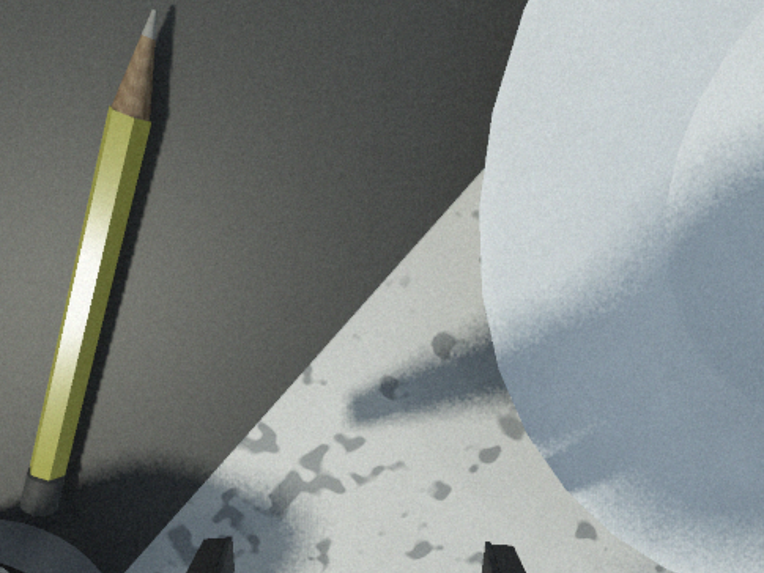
how far up or down should you move the gripper, in its own frame, to line up on the pencil?
Options: 45 millimeters up | 45 millimeters down
=> 45 millimeters up
What is the two-direction offset between the gripper axis and the point at (96, 197)?
Options: 53 millimeters to the right; 61 millimeters down | 53 millimeters to the left; 61 millimeters down | 53 millimeters to the right; 61 millimeters up | 53 millimeters to the left; 61 millimeters up
=> 53 millimeters to the left; 61 millimeters up
Is the target, the pencil, left or right of where the fingers are?
Options: right | left
=> left
How far left or right of the fingertips is the point at (344, 463)?
=> 4 millimeters to the left.
